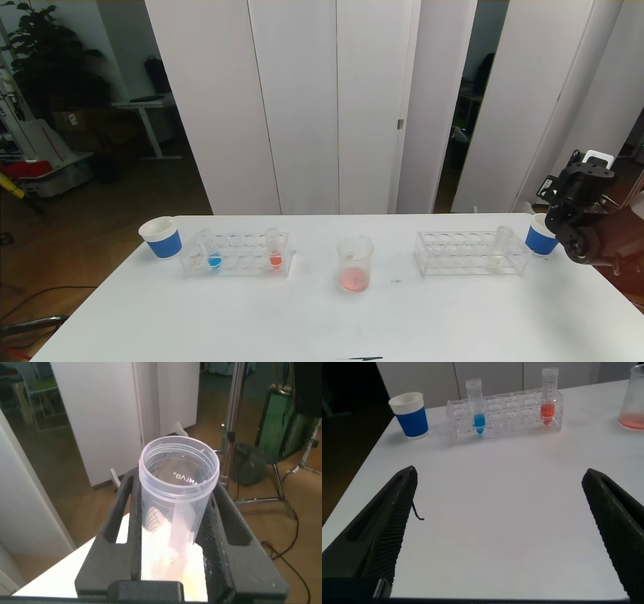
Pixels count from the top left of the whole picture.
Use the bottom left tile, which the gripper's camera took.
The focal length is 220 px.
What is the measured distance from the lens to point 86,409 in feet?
3.630

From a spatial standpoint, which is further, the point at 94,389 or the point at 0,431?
the point at 94,389

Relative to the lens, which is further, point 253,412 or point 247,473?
point 253,412

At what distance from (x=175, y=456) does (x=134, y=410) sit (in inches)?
48.04

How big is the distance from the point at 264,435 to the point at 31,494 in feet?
4.981

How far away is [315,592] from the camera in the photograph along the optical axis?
91.0cm

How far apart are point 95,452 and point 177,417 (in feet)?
2.766

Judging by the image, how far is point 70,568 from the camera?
0.279 m

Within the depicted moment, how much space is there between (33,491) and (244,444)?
1.192m

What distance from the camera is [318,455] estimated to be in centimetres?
141.4

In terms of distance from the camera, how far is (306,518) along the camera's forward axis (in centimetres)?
119.5

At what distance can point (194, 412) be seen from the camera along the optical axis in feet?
6.267

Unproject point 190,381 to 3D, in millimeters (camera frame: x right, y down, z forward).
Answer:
(232, -794, 1716)

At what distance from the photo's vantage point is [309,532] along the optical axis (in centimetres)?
112.9

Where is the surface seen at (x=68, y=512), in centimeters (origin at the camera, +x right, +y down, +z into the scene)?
(-57.6, 18.6, 132.7)

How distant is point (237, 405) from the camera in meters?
0.783

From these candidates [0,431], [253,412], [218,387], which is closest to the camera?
[0,431]

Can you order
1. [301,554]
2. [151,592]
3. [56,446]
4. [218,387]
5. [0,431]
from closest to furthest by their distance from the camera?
[151,592]
[0,431]
[301,554]
[56,446]
[218,387]

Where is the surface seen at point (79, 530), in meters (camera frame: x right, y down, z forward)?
(-0.471, 0.273, 1.231)

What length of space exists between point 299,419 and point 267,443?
0.264 meters

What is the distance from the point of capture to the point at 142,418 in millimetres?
1319

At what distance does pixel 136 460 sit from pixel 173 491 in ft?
4.591

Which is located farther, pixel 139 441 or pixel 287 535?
pixel 139 441
